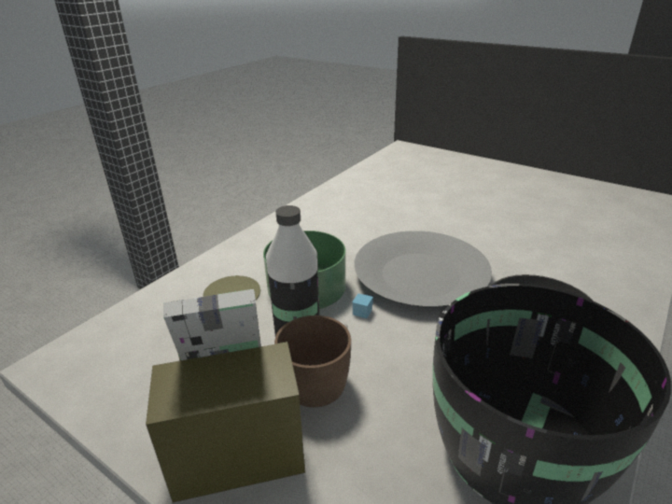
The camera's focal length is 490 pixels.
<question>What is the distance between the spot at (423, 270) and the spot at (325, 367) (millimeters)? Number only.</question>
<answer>342</answer>
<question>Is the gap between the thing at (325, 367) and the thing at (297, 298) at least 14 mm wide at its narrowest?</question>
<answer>no</answer>
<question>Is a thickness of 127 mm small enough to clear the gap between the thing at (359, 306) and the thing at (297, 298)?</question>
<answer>no</answer>
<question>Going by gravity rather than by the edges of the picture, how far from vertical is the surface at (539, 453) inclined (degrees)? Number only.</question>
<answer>2</answer>
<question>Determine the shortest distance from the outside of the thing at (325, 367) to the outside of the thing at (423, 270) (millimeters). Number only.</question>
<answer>136</answer>
